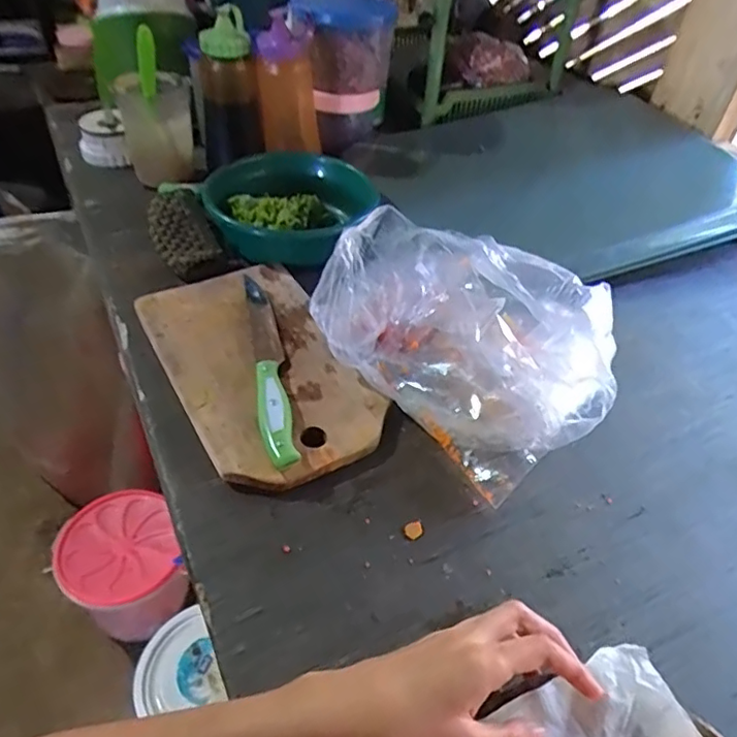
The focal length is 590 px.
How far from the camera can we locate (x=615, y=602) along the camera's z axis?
1.329ft

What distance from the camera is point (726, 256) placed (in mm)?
734

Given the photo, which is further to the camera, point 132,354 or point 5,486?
point 5,486

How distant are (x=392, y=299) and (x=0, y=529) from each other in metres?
1.395

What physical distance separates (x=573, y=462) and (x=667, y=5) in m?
0.820

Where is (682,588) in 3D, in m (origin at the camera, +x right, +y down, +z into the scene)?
(0.221, 0.155, 0.414)

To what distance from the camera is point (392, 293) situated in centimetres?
55.3

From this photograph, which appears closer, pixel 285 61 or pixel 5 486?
pixel 285 61

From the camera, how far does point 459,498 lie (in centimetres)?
45.9

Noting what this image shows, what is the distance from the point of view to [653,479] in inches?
19.03

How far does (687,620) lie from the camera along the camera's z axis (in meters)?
0.396

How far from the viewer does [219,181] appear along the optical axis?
26.52 inches

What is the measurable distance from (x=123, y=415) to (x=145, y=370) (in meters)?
0.815

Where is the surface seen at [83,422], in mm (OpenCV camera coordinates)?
(-639, 121, 1319)

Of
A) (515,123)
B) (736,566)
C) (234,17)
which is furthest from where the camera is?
(515,123)

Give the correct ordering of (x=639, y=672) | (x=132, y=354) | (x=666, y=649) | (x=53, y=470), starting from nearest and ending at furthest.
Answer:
1. (x=639, y=672)
2. (x=666, y=649)
3. (x=132, y=354)
4. (x=53, y=470)

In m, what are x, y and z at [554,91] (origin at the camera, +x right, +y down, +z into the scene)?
(0.313, -0.465, 0.989)

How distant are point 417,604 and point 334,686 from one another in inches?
4.17

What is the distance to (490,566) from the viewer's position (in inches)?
16.44

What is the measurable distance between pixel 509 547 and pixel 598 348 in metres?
0.172

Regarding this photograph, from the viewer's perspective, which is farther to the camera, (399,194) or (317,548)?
(399,194)

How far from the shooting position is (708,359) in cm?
59.8

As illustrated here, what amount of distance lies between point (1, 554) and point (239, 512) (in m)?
1.348
